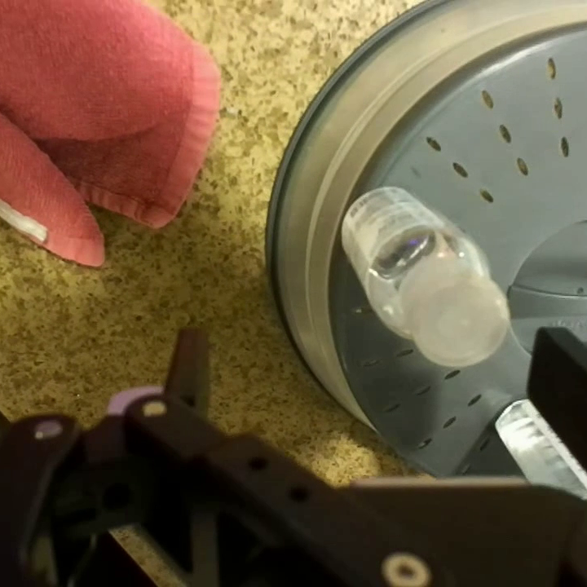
Working up from the photo's lower edge, would the grey disc be met sooner than the frosted whitish cap near 452,300?
No.

Sliding the frosted whitish cap near 452,300 toward the grey disc? Push it right or left, as the camera sees it?
Right.

After mirroring the image top-to-bottom, is the frosted whitish cap near 452,300 on the left or right side?
Right.

Which is nearer to bumping into the bottom border of the picture: the grey disc or the frosted whitish cap near 452,300?
The frosted whitish cap.

Suppose a radar at the camera lens pinged once. Would the echo off the frosted whitish cap near 452,300 arrive before the echo off the grey disc?
Yes.

Is the claim 'the frosted whitish cap near 452,300 is nearer the camera than the grey disc' true?
Yes.

